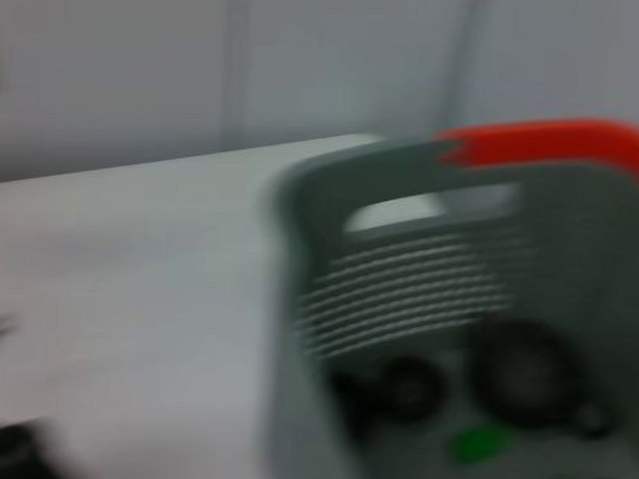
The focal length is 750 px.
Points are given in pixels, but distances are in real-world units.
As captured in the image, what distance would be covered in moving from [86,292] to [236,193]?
0.555 feet

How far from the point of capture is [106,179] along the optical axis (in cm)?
69.5

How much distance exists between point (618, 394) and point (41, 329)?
1.353 feet

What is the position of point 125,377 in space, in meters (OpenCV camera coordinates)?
(-0.133, 0.095, 0.526)

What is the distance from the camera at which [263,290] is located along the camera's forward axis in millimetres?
599

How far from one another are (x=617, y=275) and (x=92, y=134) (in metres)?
0.476

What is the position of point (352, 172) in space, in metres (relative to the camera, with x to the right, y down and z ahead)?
(0.018, -0.037, 0.416)

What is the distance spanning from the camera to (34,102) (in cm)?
67.9

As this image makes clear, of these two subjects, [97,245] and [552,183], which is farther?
[97,245]

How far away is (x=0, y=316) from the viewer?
22.09 inches

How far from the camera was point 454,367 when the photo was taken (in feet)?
1.795

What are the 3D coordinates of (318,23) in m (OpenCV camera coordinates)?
(-0.001, -0.202, 0.703)

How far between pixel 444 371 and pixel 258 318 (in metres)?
0.144

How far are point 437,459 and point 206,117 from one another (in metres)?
0.402

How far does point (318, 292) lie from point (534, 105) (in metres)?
0.356

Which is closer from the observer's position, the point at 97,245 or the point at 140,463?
the point at 140,463

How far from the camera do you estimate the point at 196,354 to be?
545 millimetres

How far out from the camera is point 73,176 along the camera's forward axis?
69.6cm

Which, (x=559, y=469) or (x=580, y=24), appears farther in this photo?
(x=580, y=24)

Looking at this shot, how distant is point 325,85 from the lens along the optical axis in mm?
750

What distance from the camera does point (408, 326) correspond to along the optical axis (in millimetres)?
530
